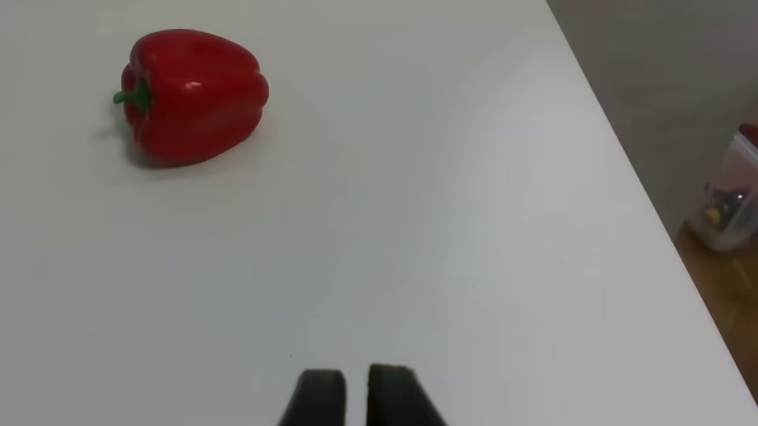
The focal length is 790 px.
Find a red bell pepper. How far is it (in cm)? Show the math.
Location: (194, 94)
Edge pixels: (128, 123), (254, 57)
Apparent span = √((254 − 128)² + (123 − 57)²) = 142 px
Physical span ≈ 9.1 cm
Distance = focal length × physical span ÷ apparent span = 790 × 9.1 ÷ 142 = 50.6 cm
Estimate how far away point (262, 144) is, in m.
0.542
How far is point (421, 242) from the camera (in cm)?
49.0
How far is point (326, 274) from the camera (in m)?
0.472
